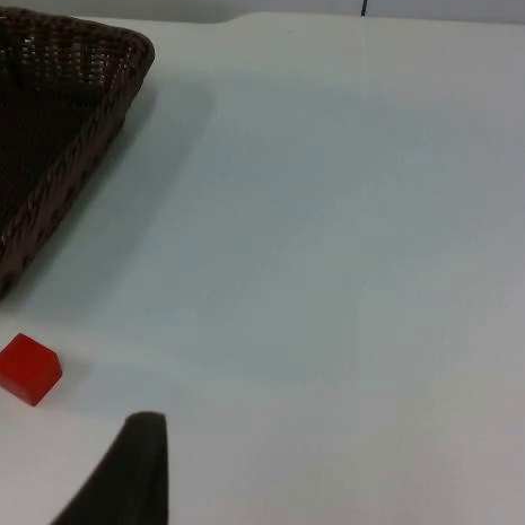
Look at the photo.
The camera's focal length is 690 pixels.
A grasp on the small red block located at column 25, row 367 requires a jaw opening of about 38 millimeters.
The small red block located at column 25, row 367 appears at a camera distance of 415 millimeters.
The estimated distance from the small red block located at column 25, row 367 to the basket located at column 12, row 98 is 306 millimeters.
